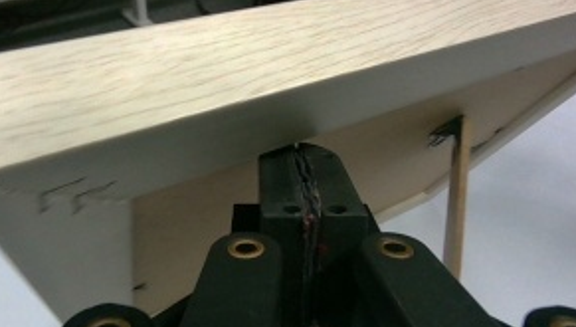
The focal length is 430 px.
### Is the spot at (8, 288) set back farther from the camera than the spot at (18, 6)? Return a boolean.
False

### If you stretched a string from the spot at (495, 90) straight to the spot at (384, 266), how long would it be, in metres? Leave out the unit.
0.138

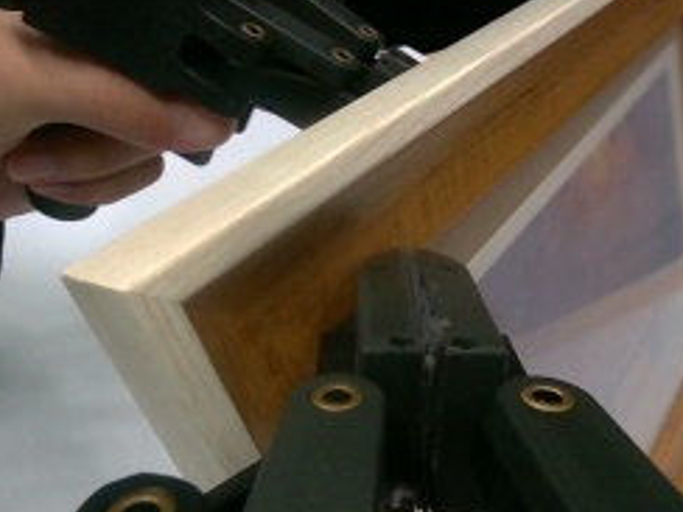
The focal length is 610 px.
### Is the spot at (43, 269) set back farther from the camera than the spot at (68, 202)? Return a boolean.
True

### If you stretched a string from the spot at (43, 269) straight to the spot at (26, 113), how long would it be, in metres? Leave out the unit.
0.236

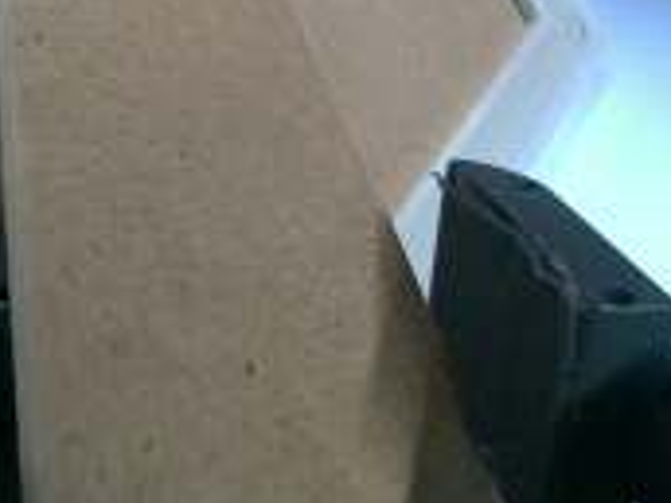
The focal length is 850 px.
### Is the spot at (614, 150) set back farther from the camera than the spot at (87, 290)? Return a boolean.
True

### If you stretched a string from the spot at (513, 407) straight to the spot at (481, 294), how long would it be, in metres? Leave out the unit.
0.012

